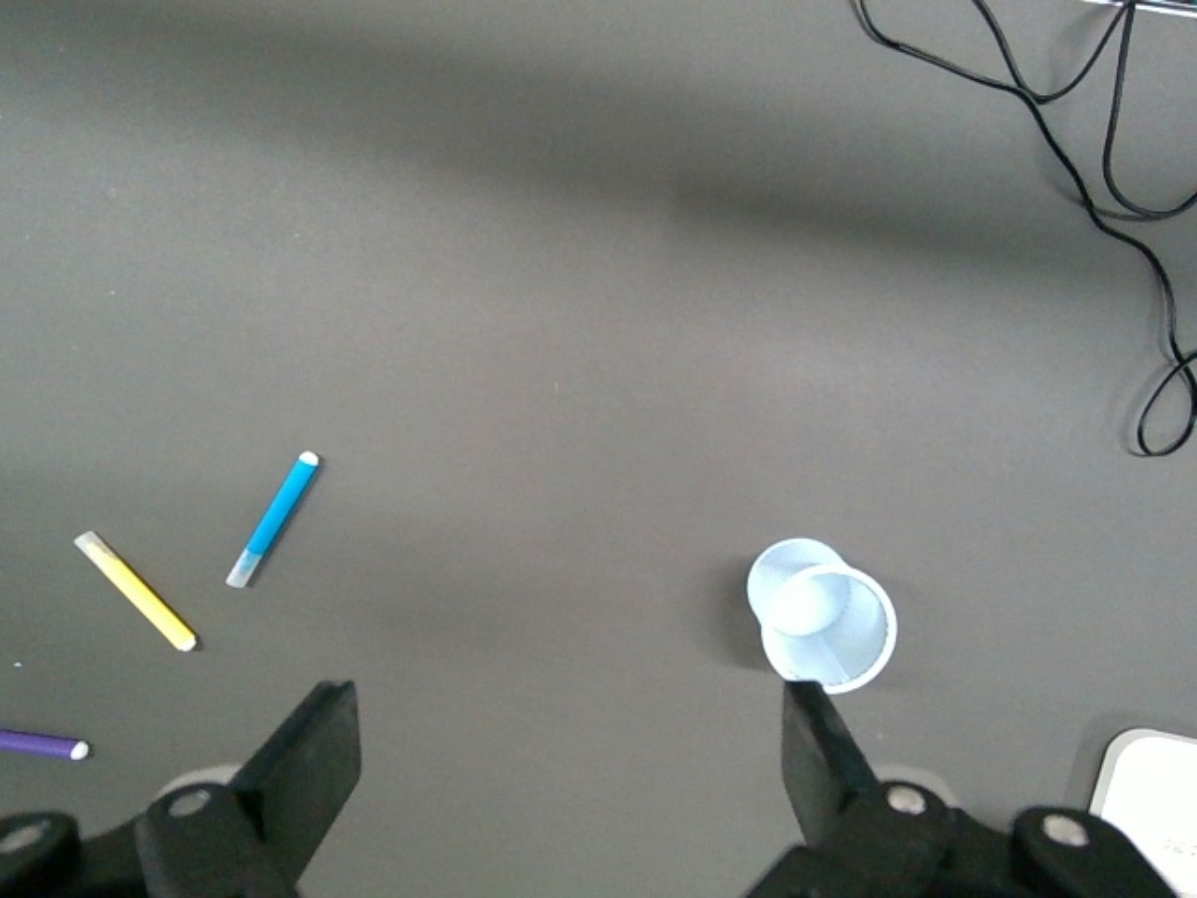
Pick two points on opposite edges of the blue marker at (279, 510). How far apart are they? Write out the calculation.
Real span ≈ 13.3 cm
Edge pixels: (235, 586), (313, 454)
Span in pixels = √((313 - 235)² + (586 - 454)²) = 153 px
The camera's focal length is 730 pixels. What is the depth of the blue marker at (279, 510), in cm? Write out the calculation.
Distance = focal length · real span / span in pixels = 730 · 13.3 / 153 = 63.5 cm
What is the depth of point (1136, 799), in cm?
57.7
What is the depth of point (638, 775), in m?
0.604
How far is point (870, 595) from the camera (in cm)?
53.0
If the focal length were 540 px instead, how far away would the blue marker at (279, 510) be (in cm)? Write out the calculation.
Distance = focal length · real span / span in pixels = 540 · 13.3 / 153 = 46.9 cm
